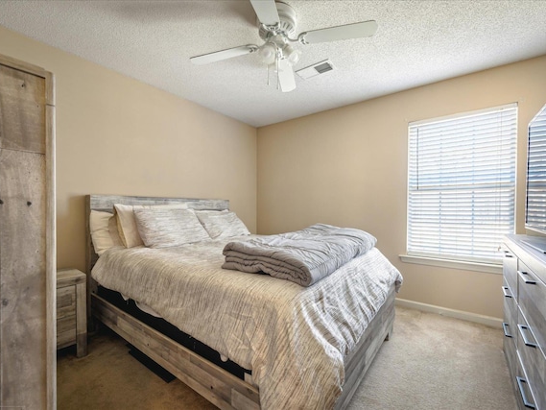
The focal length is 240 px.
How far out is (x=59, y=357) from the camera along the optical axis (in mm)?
1930

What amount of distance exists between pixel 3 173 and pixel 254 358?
112 cm

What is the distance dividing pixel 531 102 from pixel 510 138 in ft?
1.09

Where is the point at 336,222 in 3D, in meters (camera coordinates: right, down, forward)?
(0.88, 0.24, 3.27)

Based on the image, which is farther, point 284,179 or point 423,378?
point 284,179

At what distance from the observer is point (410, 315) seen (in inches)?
99.0

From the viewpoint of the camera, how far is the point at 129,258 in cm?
194

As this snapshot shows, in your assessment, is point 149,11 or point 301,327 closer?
point 301,327

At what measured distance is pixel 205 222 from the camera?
9.19 feet

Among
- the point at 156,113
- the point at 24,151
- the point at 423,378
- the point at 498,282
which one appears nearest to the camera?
the point at 24,151

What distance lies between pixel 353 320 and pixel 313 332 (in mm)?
371

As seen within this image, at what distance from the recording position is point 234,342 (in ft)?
3.79

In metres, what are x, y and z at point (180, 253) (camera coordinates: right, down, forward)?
(-0.73, 0.39, 1.98)

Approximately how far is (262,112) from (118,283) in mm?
2729

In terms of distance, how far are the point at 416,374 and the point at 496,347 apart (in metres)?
0.89

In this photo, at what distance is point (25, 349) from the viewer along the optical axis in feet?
2.73

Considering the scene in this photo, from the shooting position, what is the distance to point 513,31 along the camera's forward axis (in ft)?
5.68

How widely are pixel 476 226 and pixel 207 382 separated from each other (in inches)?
108

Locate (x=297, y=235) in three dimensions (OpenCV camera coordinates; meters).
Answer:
(0.22, 0.26, 2.01)

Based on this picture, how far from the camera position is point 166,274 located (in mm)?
1586

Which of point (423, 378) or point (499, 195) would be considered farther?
point (499, 195)

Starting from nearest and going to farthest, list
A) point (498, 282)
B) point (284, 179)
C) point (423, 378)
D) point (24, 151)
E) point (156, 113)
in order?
point (24, 151)
point (423, 378)
point (498, 282)
point (156, 113)
point (284, 179)

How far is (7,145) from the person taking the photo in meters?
0.80
